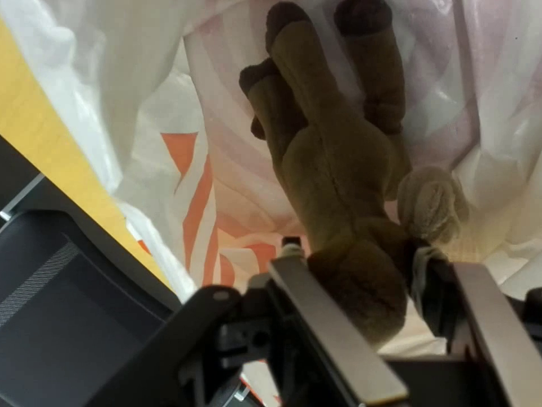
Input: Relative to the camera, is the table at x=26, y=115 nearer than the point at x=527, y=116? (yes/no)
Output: No.
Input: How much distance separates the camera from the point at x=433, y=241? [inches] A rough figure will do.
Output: ~7 in.
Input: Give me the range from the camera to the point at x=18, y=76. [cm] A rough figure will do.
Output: ~43 cm.
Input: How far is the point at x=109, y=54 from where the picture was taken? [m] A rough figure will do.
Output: ~0.13 m.
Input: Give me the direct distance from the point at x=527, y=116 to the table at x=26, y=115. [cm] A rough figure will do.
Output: ~48 cm.
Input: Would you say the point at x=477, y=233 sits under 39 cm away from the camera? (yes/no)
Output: Yes.
